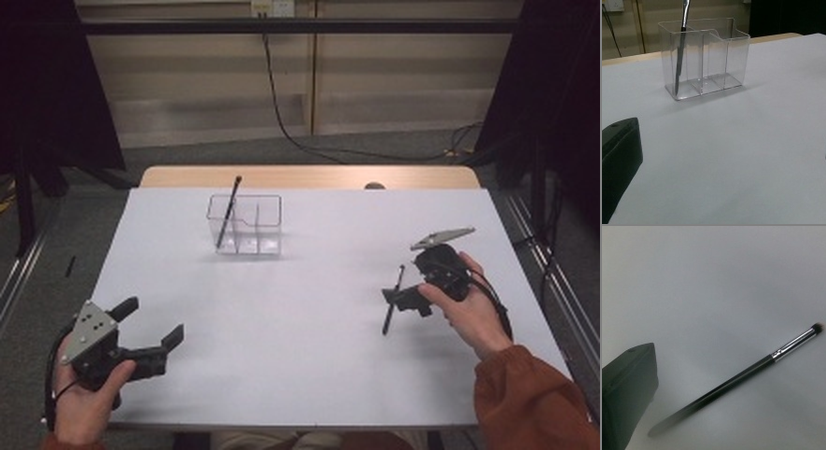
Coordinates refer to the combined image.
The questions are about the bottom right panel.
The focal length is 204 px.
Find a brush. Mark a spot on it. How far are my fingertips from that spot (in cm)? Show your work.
Where the fingertips would meet: pixel (746, 349), depth ≈ 11.2 cm
Brush: pixel (743, 375), depth ≈ 15.1 cm
Ahead = object depth - fingertip depth = 15.1 - 11.2 = 3.9 cm
Right of the fingertips ≈ 0.1 cm
Down from the fingertips ≈ 2.2 cm
Total distance = √(ahead² + right² + down²) = √(3.9² + 0.1² + 2.2²) = 4.5 cm
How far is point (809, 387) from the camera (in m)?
0.149
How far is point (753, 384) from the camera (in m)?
0.151
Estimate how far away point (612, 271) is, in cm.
19.5
